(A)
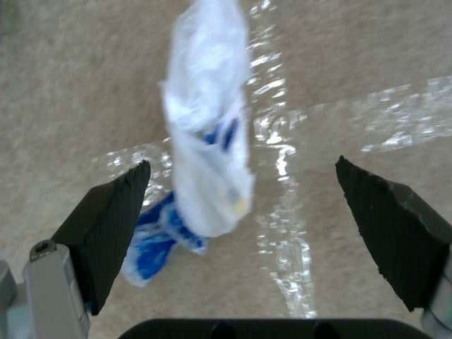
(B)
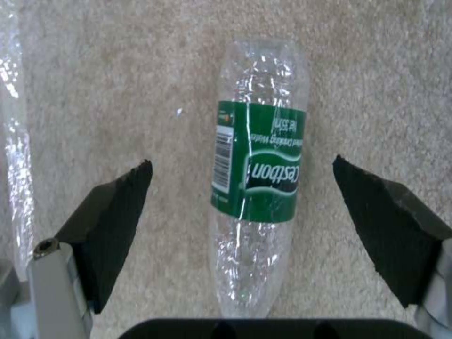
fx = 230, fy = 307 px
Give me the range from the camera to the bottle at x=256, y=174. It's about 13.7 cm away.
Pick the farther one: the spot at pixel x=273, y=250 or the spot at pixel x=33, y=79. Farther: the spot at pixel x=33, y=79
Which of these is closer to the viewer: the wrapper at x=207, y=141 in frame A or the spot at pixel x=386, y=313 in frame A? The wrapper at x=207, y=141 in frame A is in front.
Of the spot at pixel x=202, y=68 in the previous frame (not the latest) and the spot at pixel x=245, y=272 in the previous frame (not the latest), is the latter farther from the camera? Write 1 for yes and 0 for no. 1
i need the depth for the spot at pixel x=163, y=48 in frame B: 21.8 cm from the camera.
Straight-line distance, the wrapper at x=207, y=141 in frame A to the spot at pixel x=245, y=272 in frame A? It's about 10.2 cm.
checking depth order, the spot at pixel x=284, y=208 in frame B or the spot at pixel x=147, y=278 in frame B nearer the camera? Should be the spot at pixel x=284, y=208 in frame B.
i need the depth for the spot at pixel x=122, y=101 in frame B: Depth: 23.4 cm.
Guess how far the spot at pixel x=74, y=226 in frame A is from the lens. It's roughly 7.7 cm from the lens.
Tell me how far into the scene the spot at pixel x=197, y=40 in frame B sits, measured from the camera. Roughly 20.8 cm from the viewpoint.
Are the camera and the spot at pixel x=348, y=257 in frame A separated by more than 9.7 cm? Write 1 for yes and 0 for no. 1
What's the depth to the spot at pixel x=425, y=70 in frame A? The camera is 21.1 cm from the spot at pixel x=425, y=70 in frame A.
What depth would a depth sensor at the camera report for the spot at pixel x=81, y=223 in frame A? Maybe 7.8 cm.
